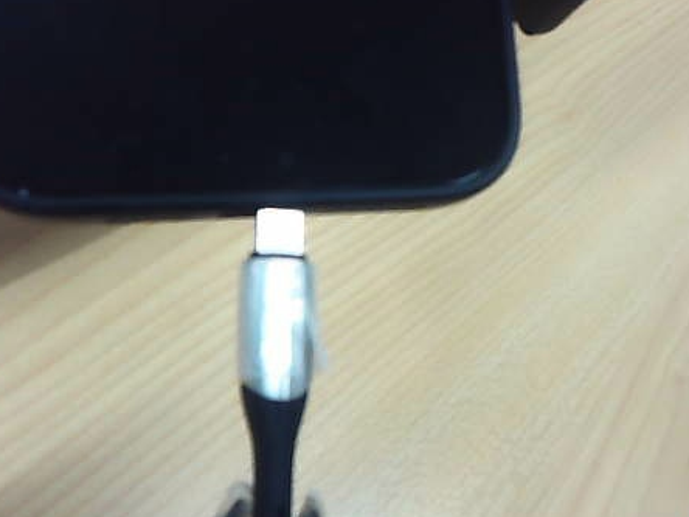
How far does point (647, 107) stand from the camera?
35.3 centimetres

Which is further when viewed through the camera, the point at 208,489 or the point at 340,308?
the point at 340,308

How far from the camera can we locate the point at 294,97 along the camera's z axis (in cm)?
9.6

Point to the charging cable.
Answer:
(269, 451)

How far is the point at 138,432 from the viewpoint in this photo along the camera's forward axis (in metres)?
0.161

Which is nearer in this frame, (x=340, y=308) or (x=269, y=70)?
(x=269, y=70)

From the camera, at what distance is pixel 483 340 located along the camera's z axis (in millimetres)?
227

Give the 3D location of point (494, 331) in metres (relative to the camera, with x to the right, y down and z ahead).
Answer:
(0.049, 0.024, 0.232)

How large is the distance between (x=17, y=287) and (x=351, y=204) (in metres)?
0.100

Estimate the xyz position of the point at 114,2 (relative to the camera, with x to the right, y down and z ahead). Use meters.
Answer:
(-0.030, -0.034, 0.092)

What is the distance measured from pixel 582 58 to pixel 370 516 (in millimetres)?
253

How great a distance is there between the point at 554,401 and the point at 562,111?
0.141 m

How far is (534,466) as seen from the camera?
0.707ft

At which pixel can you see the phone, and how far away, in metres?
[228, 30], 0.095 metres

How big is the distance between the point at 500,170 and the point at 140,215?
0.050 m

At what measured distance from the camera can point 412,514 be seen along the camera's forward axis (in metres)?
0.188

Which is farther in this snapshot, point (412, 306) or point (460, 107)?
point (412, 306)

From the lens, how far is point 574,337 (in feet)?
0.820

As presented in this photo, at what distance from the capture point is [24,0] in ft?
0.296
